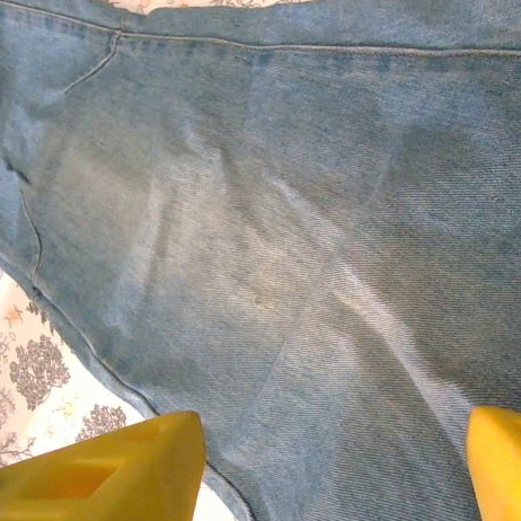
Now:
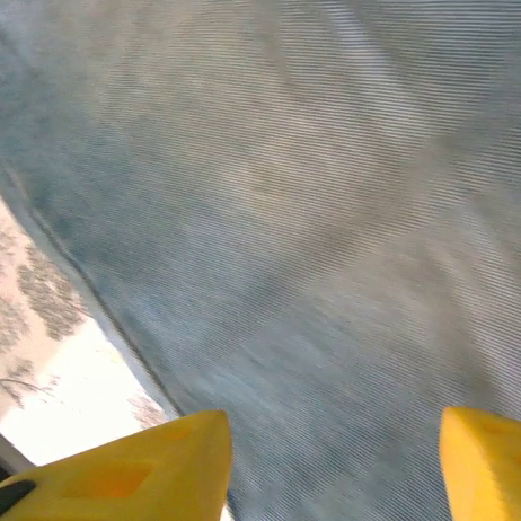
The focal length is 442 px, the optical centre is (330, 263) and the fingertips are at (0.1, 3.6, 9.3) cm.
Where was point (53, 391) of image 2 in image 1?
[30, 451]
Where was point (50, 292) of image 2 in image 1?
[29, 376]
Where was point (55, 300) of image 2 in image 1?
[32, 381]
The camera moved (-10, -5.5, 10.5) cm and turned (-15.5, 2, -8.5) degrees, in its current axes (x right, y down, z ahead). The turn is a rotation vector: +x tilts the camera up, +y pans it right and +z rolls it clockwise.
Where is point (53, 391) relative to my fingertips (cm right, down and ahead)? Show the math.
Match in image 1: (30, 451)
Lens distortion: small
Without the rotation = (30, 451) rotated by (15.5, -2, 8.5) degrees = (11, 280)
Parallax in y = 280 - 391 = -111 px
Pixels from centre = 280 - 263 = 17 px
Depth = (focal length × move down - pixels from centre × move ahead) / parallax = (442 × (-5.5) - 17 × 10.5) / (-111) = (-2431 - 178.5) / (-111) = -2609.5 / (-111) = 23.5 cm
Right of the camera ≈ -14.9 cm
Down from the camera ≈ 6.9 cm
From the fingertips = (right, down, depth) - fingertips = (-14.9, 6.9, 23.5) - (0.1, 3.6, 9.3) = (-15.0, 3.3, 14.2) cm
Between the fingers? no
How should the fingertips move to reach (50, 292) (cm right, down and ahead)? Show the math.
Match in image 1: (29, 376)
Lens distortion: small
Without the rotation = (29, 376) rotated by (15.5, -2, 8.5) degrees = (7, 209)
Parallax in y = 209 - 292 = -83 px
Pixels from centre = 209 - 263 = -54 px
Depth = (focal length × move down - pixels from centre × move ahead) / parallax = (442 × (-5.5) - (-54) × 10.5) / (-83) = (-2431 - (-567)) / (-83) = -1864 / (-83) = 22.5 cm
Right of the camera ≈ -14.5 cm
Down from the camera ≈ 1.5 cm
From the fingertips = (right, down, depth) - fingertips = (-14.5, 1.5, 22.5) - (0.1, 3.6, 9.3) = (-14.6, -2.1, 13.2) cm
Between the fingers? no
